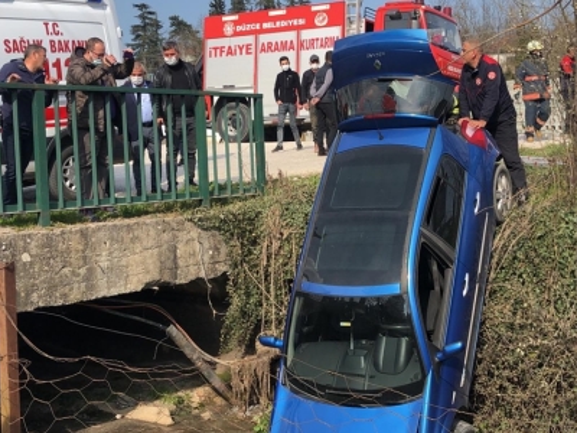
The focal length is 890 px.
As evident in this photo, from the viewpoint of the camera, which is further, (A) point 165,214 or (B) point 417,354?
(A) point 165,214

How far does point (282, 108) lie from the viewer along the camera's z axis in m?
16.3

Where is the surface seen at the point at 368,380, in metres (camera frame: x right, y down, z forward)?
(0.53, 1.09, 5.90)

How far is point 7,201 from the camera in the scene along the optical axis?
744 centimetres

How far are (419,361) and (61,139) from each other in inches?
159

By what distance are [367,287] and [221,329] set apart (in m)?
3.40

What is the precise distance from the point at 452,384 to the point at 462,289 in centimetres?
71

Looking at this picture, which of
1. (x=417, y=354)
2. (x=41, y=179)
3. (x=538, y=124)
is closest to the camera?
(x=417, y=354)

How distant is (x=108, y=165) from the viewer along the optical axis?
309 inches

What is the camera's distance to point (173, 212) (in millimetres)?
8369

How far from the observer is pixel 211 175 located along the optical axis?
10.6 metres

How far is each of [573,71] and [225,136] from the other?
330cm

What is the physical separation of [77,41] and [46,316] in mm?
3123

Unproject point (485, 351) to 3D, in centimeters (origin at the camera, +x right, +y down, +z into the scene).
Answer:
(152, 104, 678)

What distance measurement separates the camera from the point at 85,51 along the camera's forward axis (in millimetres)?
9112

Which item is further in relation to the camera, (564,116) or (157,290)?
(157,290)

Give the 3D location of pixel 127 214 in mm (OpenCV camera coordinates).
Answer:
(-1458, -20, 8148)

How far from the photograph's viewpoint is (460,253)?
6467mm

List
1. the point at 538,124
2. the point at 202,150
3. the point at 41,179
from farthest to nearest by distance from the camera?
1. the point at 538,124
2. the point at 202,150
3. the point at 41,179

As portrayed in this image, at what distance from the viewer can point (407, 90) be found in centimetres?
732

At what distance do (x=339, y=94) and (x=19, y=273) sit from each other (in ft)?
9.88

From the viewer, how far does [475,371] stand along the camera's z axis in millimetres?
6805

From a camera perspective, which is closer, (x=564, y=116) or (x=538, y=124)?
(x=564, y=116)
